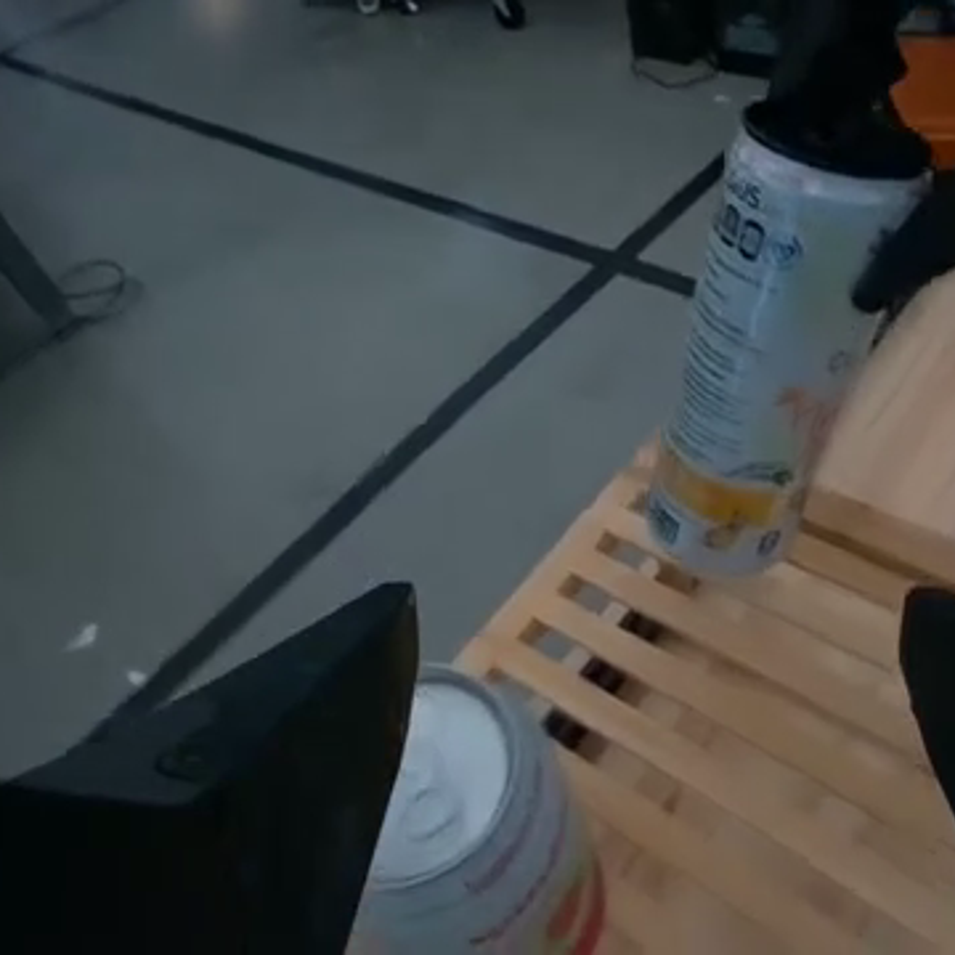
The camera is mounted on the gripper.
In the pointing direction, the distance still to close between the jaws and the slim can located at (765,346) is 15.5 centimetres.
The gripper's vertical error to the slim can located at (765,346), expressed in its own frame, is 0.8 centimetres up.
